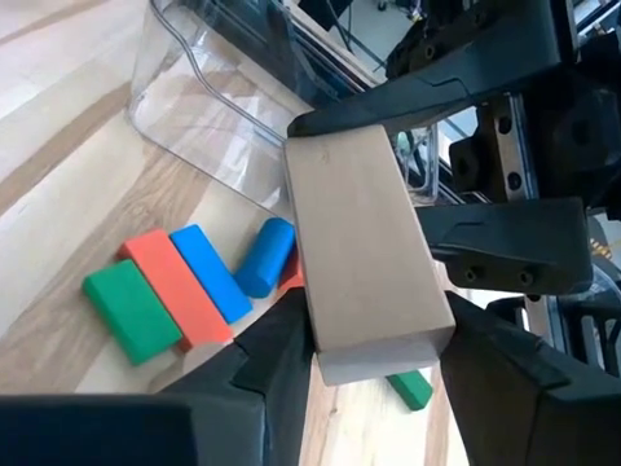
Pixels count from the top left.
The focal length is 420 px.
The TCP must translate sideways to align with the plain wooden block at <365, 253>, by 0.3 cm to the left.
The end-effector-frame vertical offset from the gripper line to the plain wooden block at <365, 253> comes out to 1.7 cm up.
